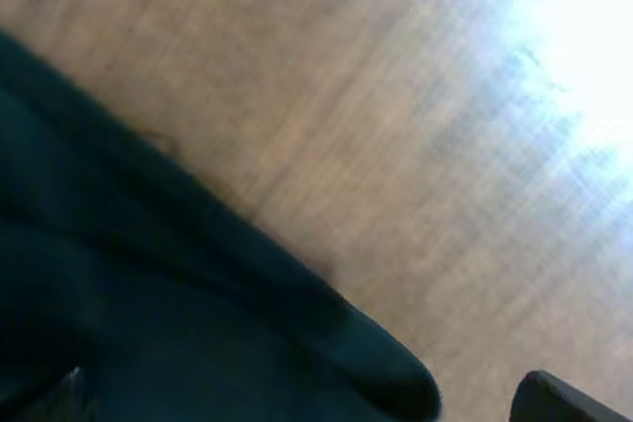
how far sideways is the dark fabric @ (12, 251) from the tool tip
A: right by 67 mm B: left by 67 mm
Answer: B
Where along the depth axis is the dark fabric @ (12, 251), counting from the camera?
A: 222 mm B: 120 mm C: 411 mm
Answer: B
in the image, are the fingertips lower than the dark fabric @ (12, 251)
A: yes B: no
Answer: A
